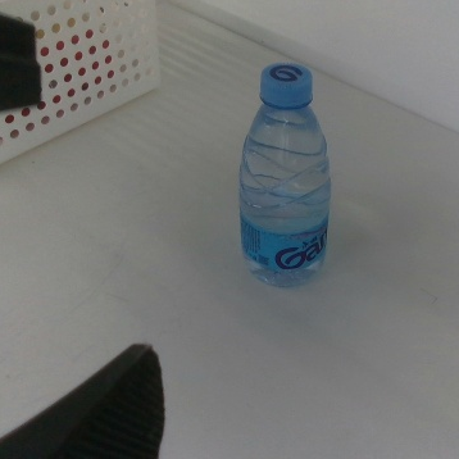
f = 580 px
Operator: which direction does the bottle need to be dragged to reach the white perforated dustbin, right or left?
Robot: left
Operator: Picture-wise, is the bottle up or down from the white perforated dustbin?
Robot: down
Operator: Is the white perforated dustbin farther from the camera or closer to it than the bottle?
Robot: farther
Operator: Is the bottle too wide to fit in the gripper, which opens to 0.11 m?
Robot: No
